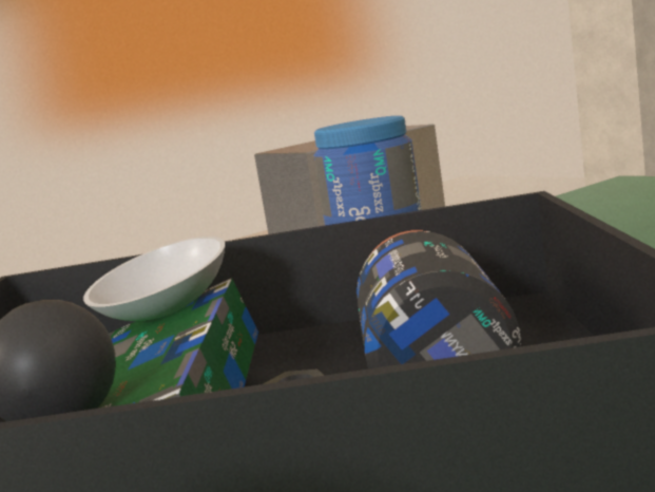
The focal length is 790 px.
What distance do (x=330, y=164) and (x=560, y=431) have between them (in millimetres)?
366

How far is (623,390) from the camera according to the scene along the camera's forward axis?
28.0 centimetres

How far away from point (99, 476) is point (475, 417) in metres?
0.137

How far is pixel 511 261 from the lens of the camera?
22.53 inches

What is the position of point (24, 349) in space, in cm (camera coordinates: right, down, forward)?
(-12.1, 4.2, 31.4)

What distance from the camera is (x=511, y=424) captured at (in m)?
0.283

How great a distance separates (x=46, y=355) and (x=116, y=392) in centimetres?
5.6

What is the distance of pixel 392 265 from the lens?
42.4cm

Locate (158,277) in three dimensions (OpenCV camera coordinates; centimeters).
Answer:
(-11.3, 2.1, 52.5)

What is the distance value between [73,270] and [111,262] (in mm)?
29

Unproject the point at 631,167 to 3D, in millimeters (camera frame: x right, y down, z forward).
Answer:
(771, -200, 2044)

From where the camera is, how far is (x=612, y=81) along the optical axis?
2.027 meters

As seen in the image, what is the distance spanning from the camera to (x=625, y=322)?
0.417 meters

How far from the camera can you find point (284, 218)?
2.924 meters

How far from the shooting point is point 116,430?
28.3 cm

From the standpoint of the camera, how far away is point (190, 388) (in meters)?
0.336

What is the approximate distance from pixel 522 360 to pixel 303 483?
90 millimetres

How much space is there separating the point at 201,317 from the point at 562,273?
9.62 inches
